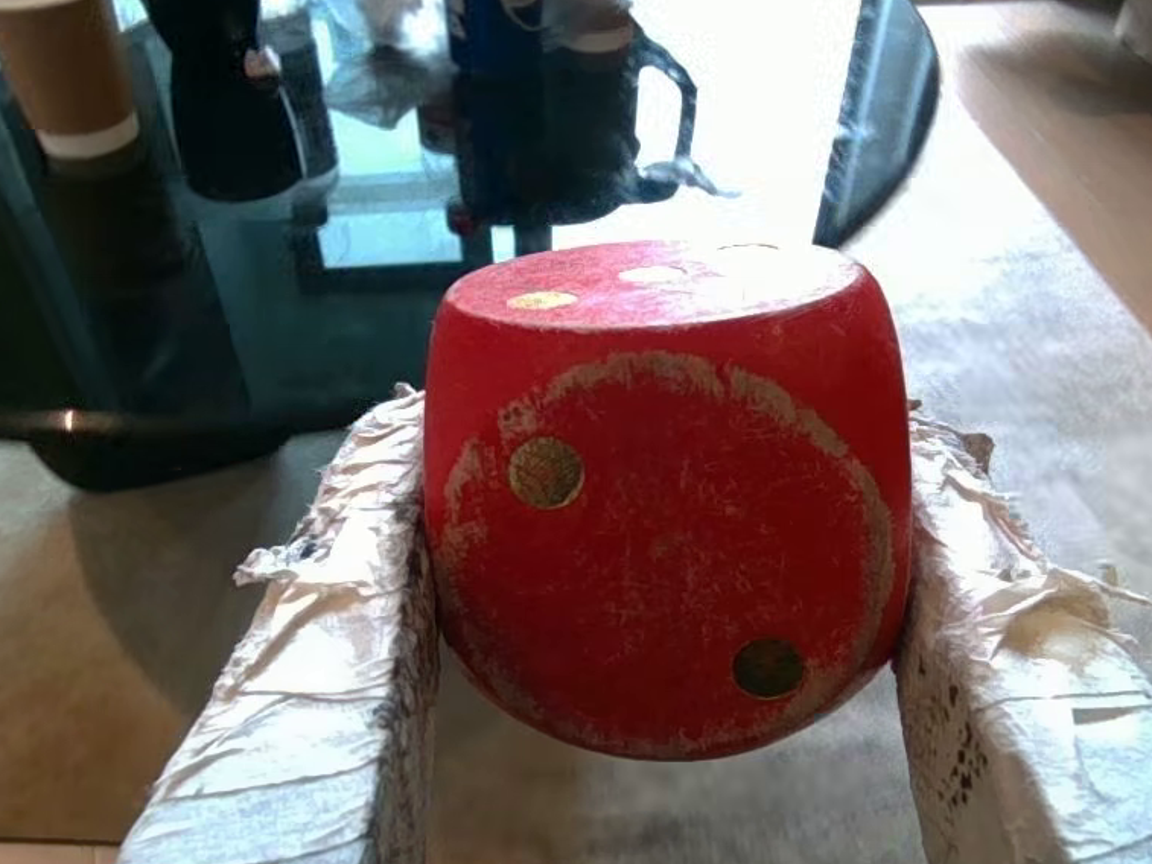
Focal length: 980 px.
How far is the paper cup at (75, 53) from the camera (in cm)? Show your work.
Real size ≈ 6.4 cm
Endpoints: (2, 68), (121, 44)
Apparent size = √((121 − 2)² + (68 − 44)²) = 121 px
Depth = focal length × real size ÷ apparent size = 980 × 6.4 ÷ 121 = 51.8 cm
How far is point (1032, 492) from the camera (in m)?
0.988
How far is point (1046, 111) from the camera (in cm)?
156.2
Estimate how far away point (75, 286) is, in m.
0.493
